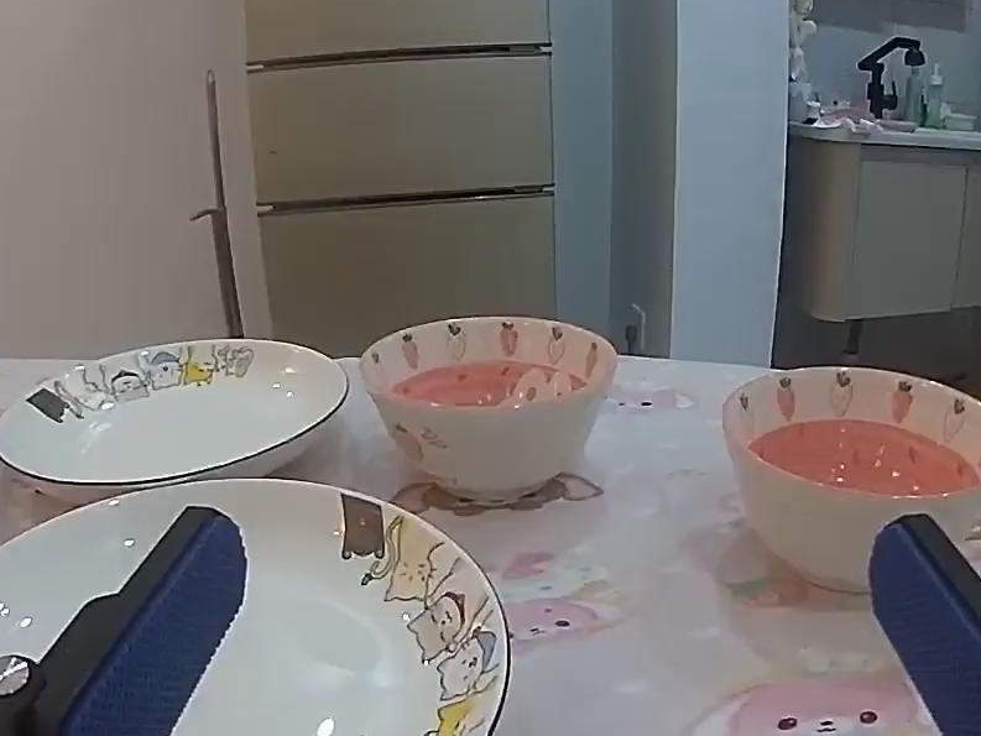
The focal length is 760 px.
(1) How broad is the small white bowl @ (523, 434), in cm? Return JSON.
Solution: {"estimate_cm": 9.4}
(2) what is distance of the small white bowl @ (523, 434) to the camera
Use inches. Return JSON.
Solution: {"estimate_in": 12.2}
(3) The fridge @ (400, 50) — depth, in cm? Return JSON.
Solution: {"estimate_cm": 119.9}
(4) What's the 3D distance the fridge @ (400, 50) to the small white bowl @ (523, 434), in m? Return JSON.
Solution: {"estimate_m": 1.032}
